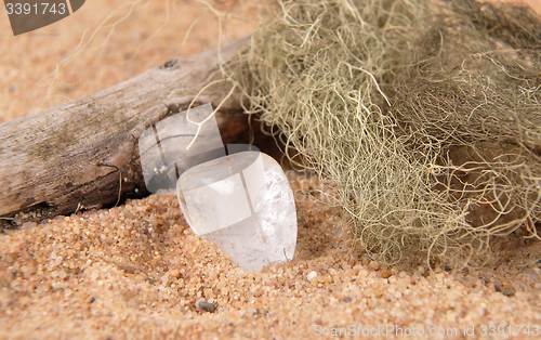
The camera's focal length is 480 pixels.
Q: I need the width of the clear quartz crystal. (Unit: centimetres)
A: 1.8 centimetres
